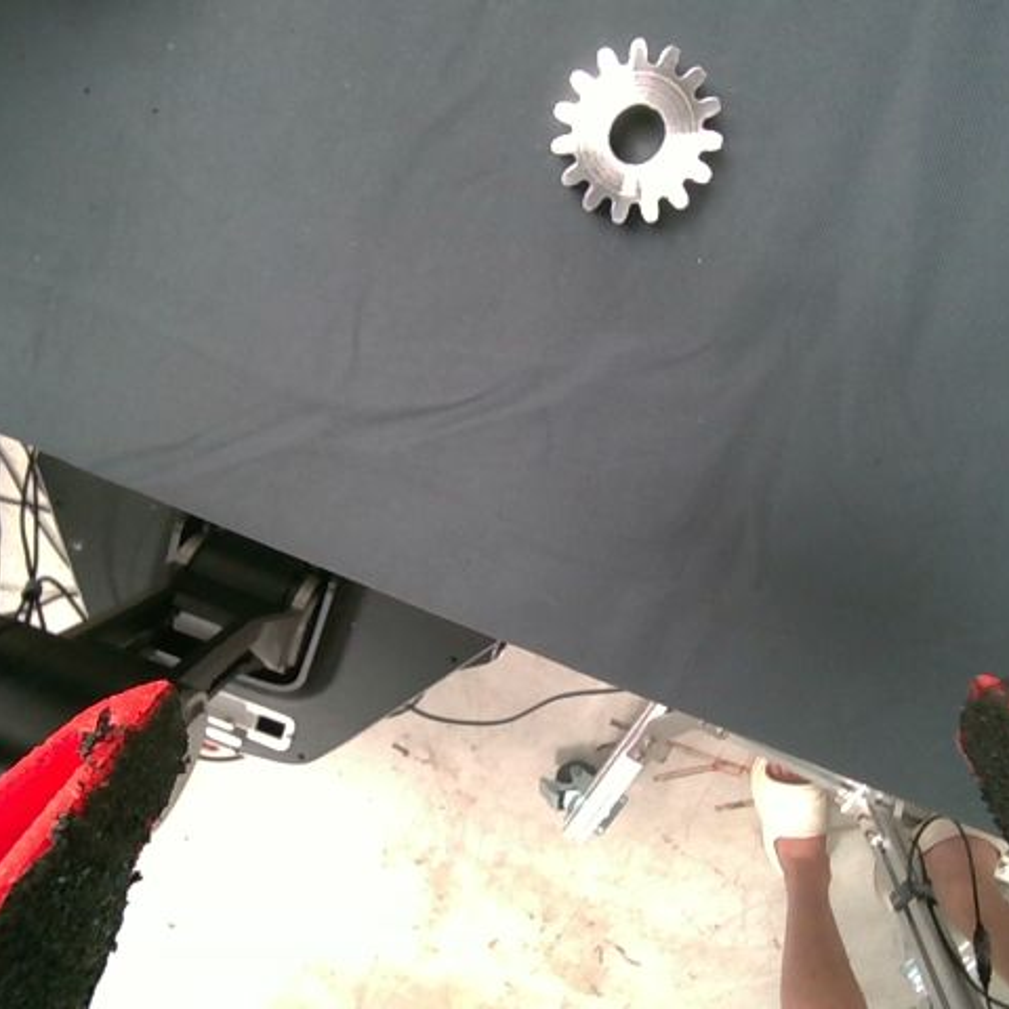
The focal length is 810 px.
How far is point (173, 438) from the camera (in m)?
0.323
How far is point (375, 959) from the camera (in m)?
1.724
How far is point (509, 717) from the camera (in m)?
1.479
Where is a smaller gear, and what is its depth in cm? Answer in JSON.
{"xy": [637, 83], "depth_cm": 24.7}
